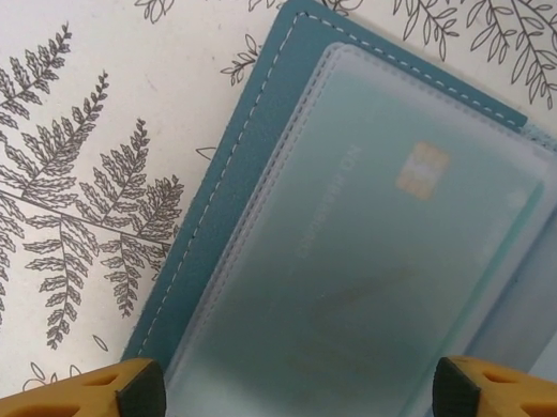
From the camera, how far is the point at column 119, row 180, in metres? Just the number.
0.102
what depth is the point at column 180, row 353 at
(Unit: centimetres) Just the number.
10.3
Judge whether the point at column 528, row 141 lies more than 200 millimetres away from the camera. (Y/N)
N
